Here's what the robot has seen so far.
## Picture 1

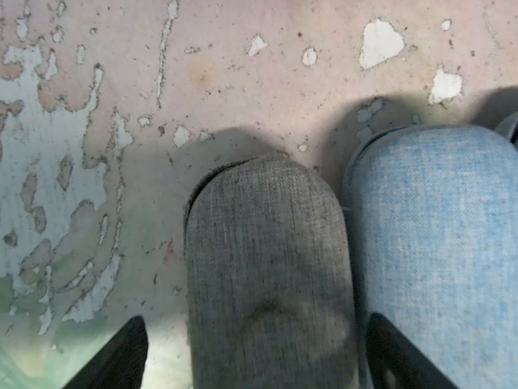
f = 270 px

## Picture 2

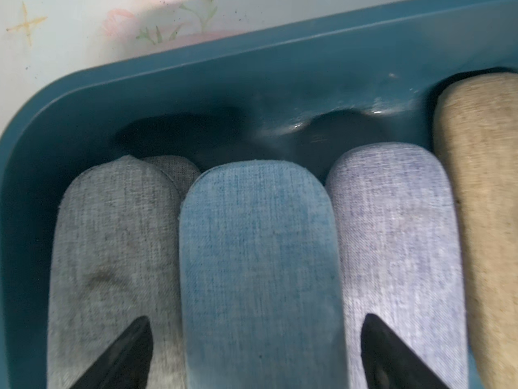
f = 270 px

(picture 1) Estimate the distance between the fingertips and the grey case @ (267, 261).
0.8 inches
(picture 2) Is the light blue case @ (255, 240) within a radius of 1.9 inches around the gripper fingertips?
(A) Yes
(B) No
A
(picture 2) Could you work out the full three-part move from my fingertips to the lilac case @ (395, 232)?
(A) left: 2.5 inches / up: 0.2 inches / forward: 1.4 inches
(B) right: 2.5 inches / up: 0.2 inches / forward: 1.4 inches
B
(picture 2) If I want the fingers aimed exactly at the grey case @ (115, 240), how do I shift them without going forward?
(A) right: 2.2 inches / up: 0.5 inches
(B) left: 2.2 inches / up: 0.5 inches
B
